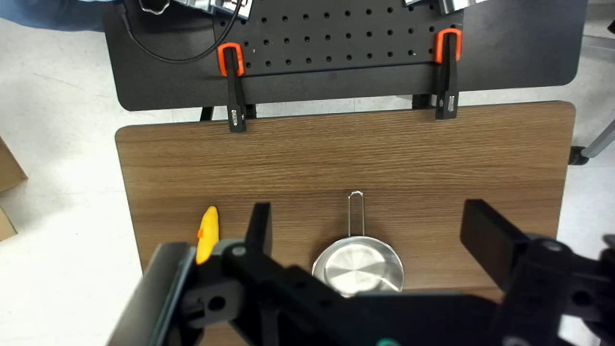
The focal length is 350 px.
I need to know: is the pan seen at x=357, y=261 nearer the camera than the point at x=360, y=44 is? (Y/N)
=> N
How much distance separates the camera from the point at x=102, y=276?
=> ~139.0 centimetres
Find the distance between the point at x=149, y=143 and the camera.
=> ~48.0 centimetres
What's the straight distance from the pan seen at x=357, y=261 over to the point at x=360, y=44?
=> ~30.9 centimetres
